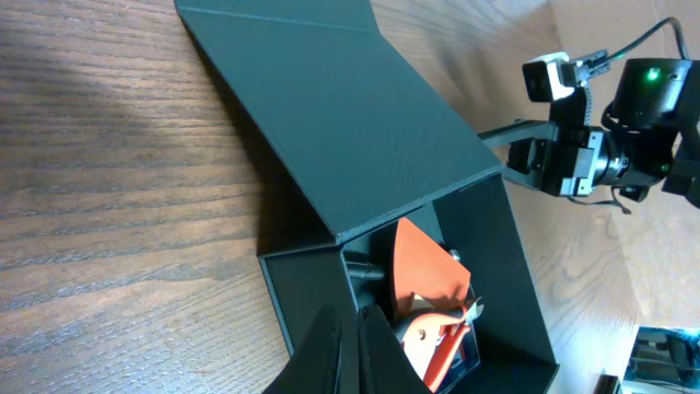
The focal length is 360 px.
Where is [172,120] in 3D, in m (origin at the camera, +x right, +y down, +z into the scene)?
(-0.107, -0.045, 0.209)

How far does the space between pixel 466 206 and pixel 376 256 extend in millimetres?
107

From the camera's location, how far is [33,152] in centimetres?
16.4

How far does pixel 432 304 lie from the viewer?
279mm

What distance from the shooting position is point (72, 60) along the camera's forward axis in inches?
7.15

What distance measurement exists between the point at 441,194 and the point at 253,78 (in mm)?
141

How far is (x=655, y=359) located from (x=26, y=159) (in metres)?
3.54

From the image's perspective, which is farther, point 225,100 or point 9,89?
point 225,100

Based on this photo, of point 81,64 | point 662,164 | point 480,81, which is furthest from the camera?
point 480,81

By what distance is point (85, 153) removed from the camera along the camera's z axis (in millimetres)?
178

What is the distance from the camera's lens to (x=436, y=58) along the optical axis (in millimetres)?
433

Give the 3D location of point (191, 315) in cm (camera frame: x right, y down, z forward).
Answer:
(-8.9, 6.5, 19.5)

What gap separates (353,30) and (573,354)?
552 mm

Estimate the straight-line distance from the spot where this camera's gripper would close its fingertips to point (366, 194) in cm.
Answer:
10.7

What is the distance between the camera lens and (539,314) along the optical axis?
30.7 cm

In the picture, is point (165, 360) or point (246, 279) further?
point (246, 279)

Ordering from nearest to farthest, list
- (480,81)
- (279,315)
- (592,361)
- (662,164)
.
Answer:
(279,315) < (662,164) < (480,81) < (592,361)

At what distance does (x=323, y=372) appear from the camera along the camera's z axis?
6.0 cm

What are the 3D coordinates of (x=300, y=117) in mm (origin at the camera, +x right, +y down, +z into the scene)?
(-32, -48, 213)

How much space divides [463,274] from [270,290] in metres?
0.18

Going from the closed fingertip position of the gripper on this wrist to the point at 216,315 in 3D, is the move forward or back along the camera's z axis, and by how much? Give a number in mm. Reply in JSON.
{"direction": "forward", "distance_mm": 108}

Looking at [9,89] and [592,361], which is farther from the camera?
[592,361]

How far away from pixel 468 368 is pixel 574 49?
2.665 ft

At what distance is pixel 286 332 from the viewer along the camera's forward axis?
0.23 metres

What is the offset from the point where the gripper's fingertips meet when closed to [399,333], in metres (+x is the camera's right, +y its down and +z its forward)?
(0.032, 0.057, 0.141)

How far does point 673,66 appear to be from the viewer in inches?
11.69

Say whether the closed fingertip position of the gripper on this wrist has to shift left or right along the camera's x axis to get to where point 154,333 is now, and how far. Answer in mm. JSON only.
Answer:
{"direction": "left", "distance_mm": 101}
